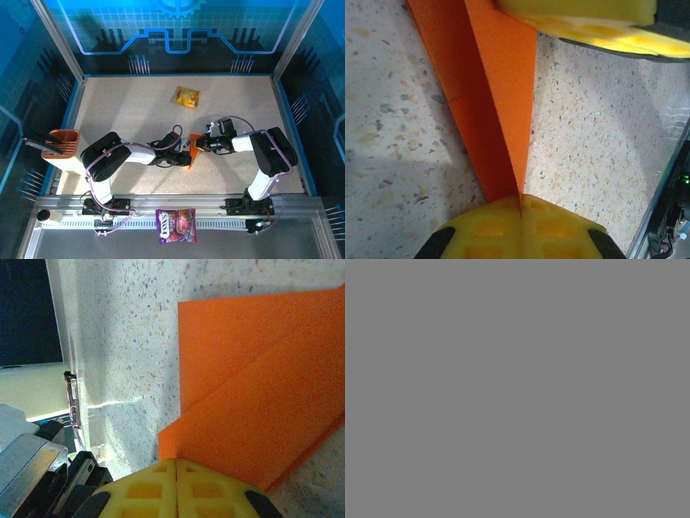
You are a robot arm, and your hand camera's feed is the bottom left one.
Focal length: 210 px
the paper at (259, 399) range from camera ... 6.2 cm
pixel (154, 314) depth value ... 12.4 cm
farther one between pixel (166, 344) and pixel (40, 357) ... Pixel (40, 357)
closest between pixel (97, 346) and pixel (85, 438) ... Pixel (97, 346)
